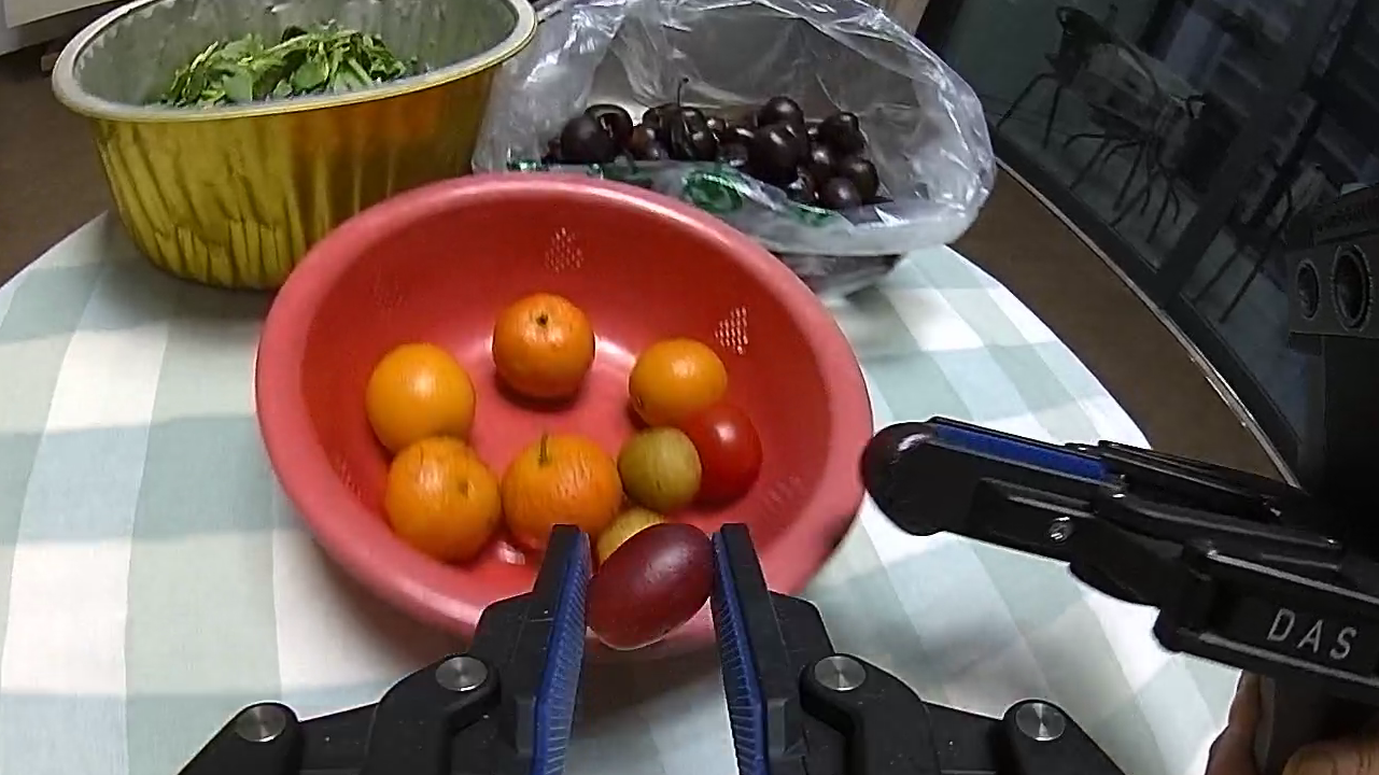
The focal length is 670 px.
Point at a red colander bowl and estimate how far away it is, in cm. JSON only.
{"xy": [347, 324], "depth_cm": 21.0}
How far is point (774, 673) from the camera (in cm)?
8.2
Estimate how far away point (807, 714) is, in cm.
7.6
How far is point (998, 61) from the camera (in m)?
2.39
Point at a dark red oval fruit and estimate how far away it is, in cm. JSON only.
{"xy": [650, 585], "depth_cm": 11.4}
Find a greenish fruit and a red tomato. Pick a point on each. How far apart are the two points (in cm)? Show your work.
Greenish fruit: at (659, 469), depth ≈ 20.8 cm
Red tomato: at (726, 450), depth ≈ 22.4 cm
Offset across the image ≈ 2.3 cm
Depth offset = 22.4 - 20.8 = 1.6 cm
Total distance = √(offset across the image² + depth offset²) = √(2.3² + 1.6²) = 2.8 cm
